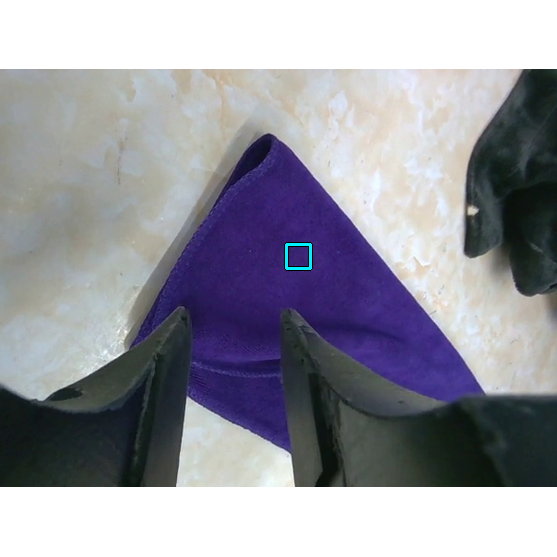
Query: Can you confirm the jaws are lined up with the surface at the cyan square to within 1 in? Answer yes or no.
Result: no
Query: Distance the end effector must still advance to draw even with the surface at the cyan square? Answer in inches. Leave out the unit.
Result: 3.3
